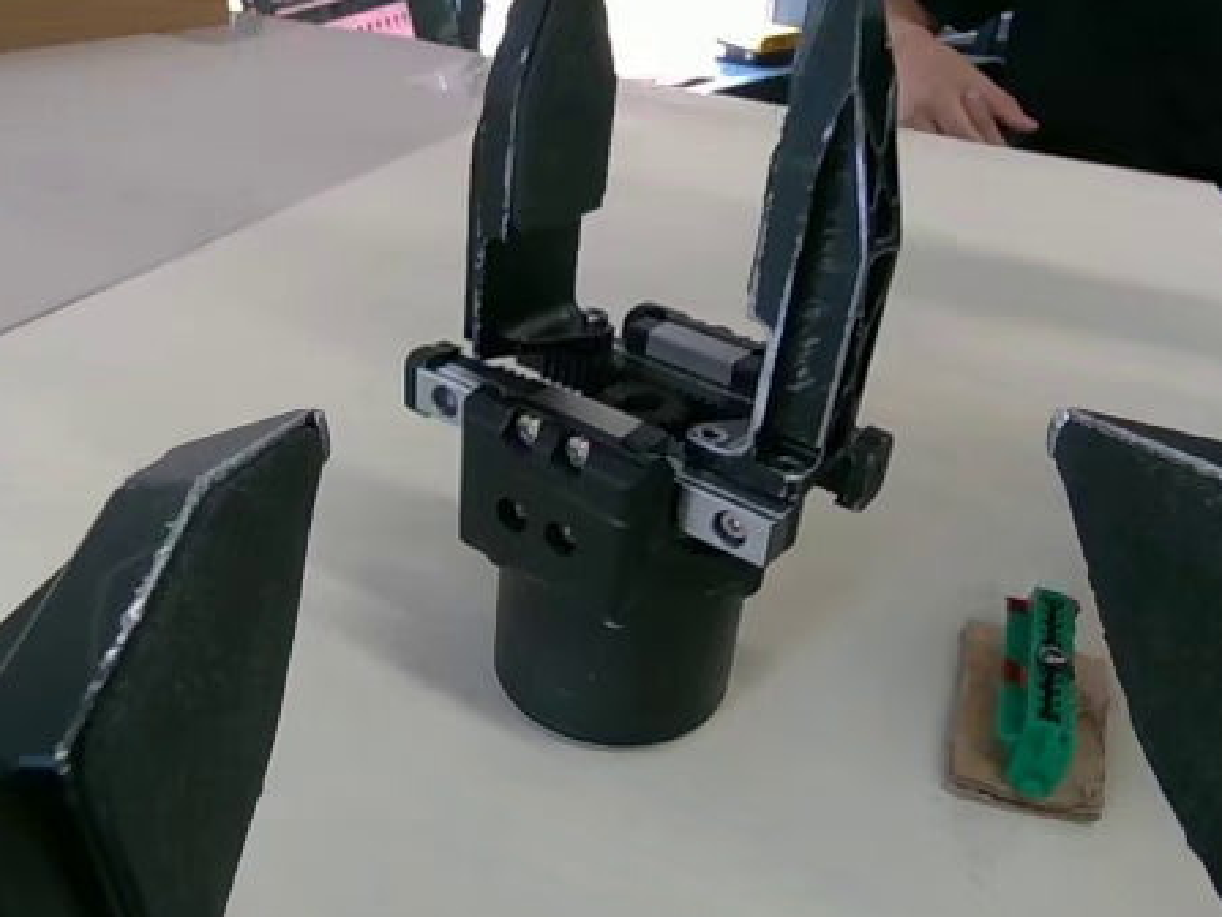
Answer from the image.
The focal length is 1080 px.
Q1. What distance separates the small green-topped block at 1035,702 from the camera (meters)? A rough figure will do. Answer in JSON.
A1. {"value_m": 0.20}

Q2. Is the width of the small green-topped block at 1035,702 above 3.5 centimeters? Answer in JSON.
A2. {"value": false}

